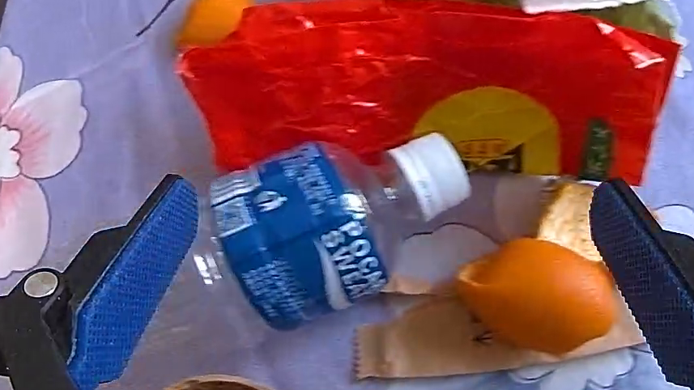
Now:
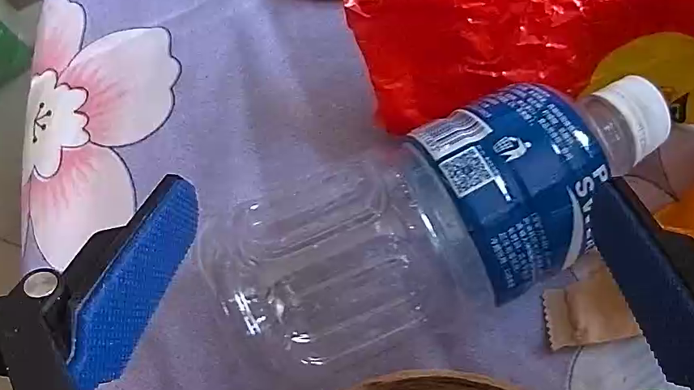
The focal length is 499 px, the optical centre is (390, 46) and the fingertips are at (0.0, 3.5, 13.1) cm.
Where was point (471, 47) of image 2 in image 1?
[285, 105]
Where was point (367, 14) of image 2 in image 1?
[197, 77]
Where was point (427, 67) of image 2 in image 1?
[254, 121]
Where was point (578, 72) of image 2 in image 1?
[397, 126]
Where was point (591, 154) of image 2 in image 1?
[342, 211]
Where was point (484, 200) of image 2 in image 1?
[240, 242]
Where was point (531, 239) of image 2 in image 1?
[282, 278]
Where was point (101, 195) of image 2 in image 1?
[27, 218]
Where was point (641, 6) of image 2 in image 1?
[454, 63]
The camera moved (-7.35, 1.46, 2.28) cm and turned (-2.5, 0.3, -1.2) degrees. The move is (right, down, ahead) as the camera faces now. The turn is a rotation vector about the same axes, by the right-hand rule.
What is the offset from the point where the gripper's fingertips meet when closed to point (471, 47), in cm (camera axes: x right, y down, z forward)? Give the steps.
Match in image 1: (285, 105)
Lens distortion: small
Corrected for the turn = (285, 105) rotated by (2.5, -0.3, 1.2) degrees = (282, 81)
Parallax in x = 282 - 471 = -189 px
Pixels from centre = 282 - 390 = -108 px
Depth = (focal length · move right - pixels from centre · move ahead) / parallax = (499 · (-7.35) - (-108) · 2.28) / (-189) = (-3667.65 - (-246.24)) / (-189) = -3421.41 / (-189) = 18.1 cm
Right of the camera = (x - centre x) · depth / focal length = (471 - 390) · 18.1 / 499 = 2.9 cm
Down from the camera = (y - centre y) · depth / focal length = (47 - 46) · 18.1 / 499 = 0.0 cm
Offset = (right, down, depth) - fingertips = (2.9, 0.0, 18.1) - (0.0, 3.5, 13.1) = (2.9, -3.5, 5.0) cm
Between the fingers? no
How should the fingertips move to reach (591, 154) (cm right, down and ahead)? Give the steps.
Match in image 1: (342, 211)
Lens distortion: noticeable, but triangulation still works here
Corrected for the turn = (342, 211) rotated by (2.5, -0.3, 1.2) degrees = (337, 186)
Parallax in x = 337 - 591 = -254 px
Pixels from centre = 337 - 390 = -53 px
Depth = (focal length · move right - pixels from centre · move ahead) / parallax = (499 · (-7.35) - (-53) · 2.28) / (-254) = (-3667.65 - (-120.84)) / (-254) = -3546.81 / (-254) = 14.0 cm
Right of the camera ≈ 6.1 cm
Down from the camera ≈ 3.3 cm
Offset = (right, down, depth) - fingertips = (6.1, 3.3, 14.0) - (0.0, 3.5, 13.1) = (6.1, -0.2, 0.9) cm
Between the fingers? no
